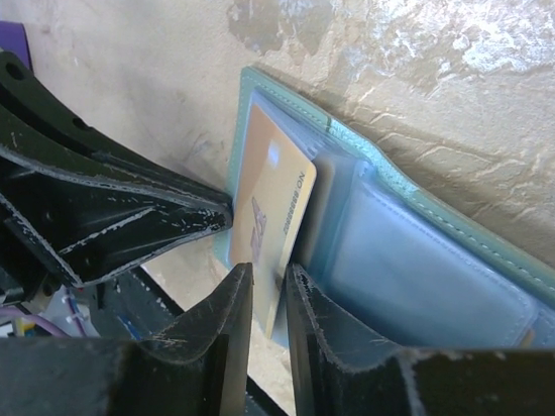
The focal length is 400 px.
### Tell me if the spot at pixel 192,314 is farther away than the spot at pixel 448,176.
no

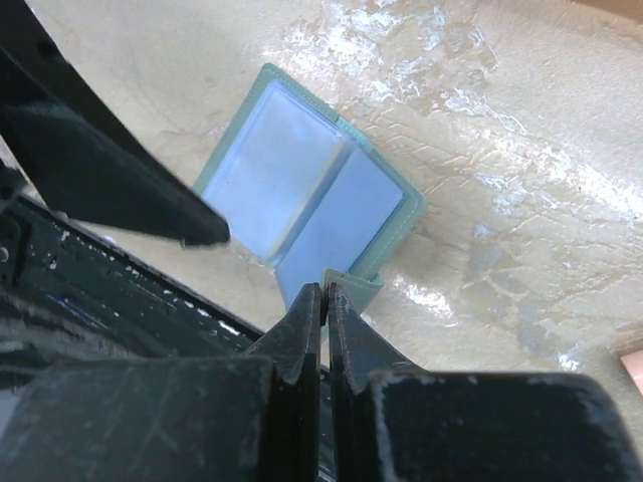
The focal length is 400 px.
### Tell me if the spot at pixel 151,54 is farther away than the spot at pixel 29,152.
yes

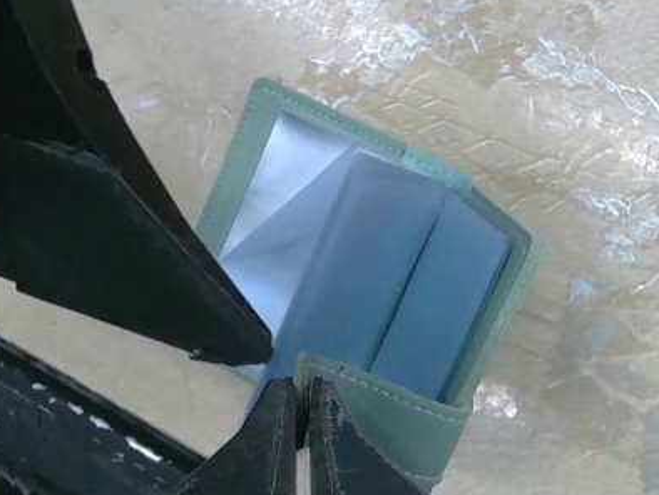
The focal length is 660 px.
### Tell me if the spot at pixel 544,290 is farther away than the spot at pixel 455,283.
yes

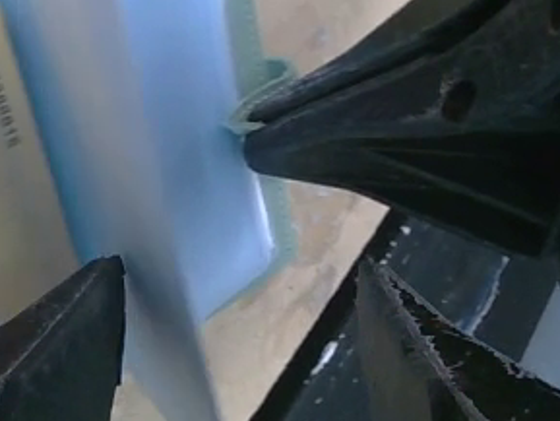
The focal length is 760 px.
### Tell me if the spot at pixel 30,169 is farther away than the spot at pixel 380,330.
yes

